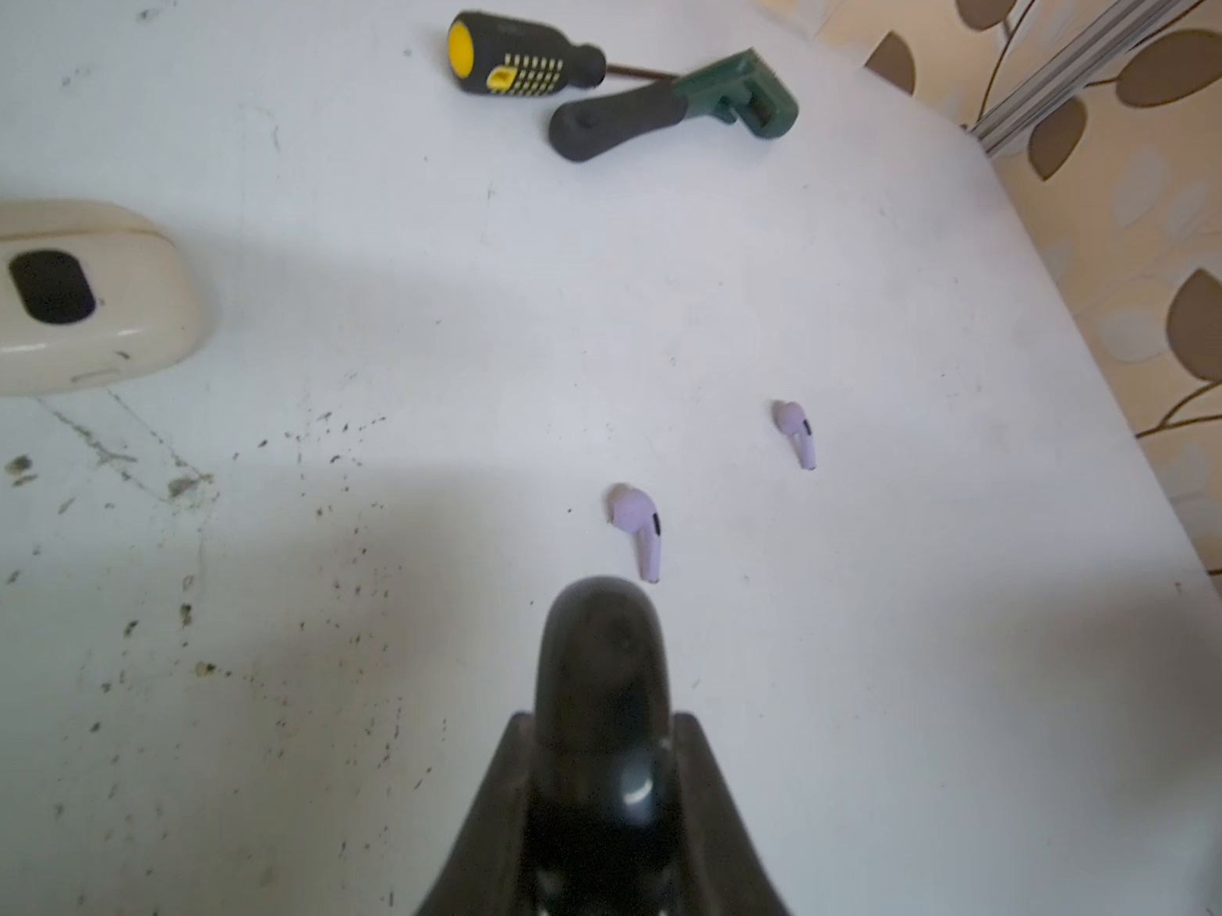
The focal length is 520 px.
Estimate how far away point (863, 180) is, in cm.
44.2
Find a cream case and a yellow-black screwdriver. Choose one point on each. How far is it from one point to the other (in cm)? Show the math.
Cream case: at (39, 297), depth: about 12.1 cm
Yellow-black screwdriver: at (521, 57), depth: about 24.0 cm
Gap in the image plane: about 16.4 cm
Depth gap = 24.0 - 12.1 = 11.9 cm
Distance = sqrt(gap in the image plane^2 + depth gap^2) = sqrt(16.4^2 + 11.9^2) = 20.3 cm
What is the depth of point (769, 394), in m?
0.273
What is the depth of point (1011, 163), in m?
0.692
